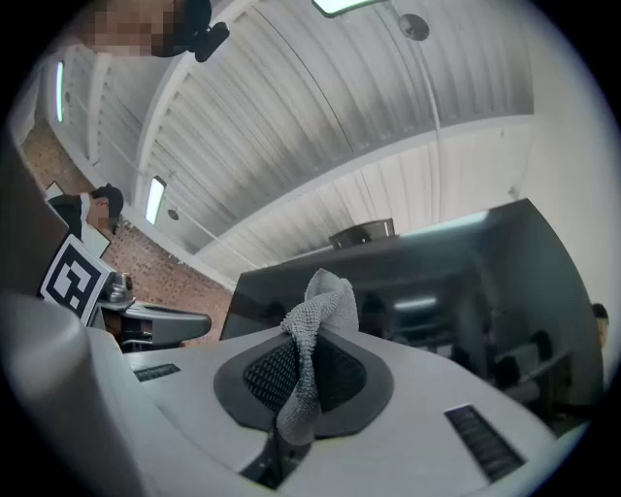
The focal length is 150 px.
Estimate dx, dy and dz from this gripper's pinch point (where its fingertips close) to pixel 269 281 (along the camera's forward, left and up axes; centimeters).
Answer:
(50.9, 16.3, -10.5)

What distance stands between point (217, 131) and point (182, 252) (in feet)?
9.609

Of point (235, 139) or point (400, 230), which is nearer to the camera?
point (235, 139)

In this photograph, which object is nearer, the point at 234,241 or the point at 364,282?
the point at 364,282

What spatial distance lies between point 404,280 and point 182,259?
4.066m

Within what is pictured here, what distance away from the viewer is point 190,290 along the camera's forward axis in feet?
9.095

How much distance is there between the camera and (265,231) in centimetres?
244.1

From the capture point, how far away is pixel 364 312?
365 mm

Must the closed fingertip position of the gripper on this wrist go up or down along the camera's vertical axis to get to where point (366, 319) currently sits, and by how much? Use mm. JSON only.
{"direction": "down", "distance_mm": 144}

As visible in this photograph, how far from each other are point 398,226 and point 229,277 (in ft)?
13.563

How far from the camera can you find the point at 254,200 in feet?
6.517

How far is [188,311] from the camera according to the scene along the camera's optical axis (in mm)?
2579

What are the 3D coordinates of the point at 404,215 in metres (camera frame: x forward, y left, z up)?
(1.866, -1.382, 0.432)

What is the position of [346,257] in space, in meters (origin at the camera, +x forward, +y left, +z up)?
(0.493, -0.133, -0.041)

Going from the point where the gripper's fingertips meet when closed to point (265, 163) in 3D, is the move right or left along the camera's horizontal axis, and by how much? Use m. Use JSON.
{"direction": "left", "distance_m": 0.504}

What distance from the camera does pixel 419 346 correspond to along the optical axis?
0.249 metres

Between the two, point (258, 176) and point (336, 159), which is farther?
point (258, 176)

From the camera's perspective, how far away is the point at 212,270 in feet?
11.194

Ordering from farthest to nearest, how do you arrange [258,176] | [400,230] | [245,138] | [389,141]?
[400,230], [258,176], [245,138], [389,141]

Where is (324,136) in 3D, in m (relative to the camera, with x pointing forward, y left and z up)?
(1.291, -0.167, 1.127)

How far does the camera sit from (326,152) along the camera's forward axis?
1422 millimetres

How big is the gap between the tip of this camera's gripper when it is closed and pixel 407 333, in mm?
339

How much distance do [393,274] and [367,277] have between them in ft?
0.253

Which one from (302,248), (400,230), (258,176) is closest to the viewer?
(258,176)

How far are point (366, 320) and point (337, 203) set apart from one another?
1.734 meters

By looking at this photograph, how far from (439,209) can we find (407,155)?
99.7 centimetres

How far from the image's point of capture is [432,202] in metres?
1.610
